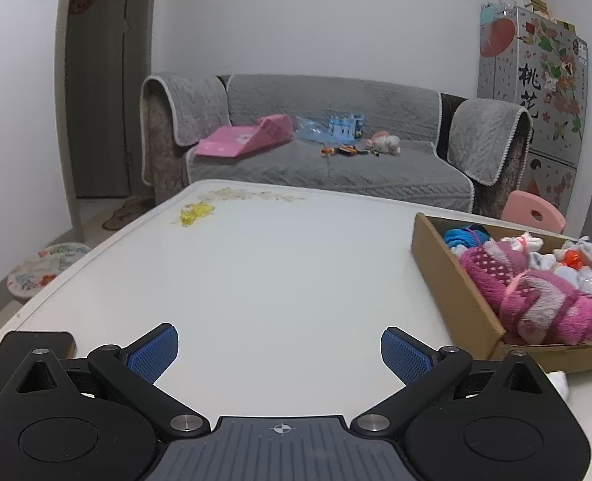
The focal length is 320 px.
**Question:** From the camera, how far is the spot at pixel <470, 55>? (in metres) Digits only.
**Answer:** 1.42

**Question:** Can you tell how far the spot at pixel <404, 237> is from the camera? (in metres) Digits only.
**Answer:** 0.43

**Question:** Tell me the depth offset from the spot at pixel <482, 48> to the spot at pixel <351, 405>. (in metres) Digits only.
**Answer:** -1.16

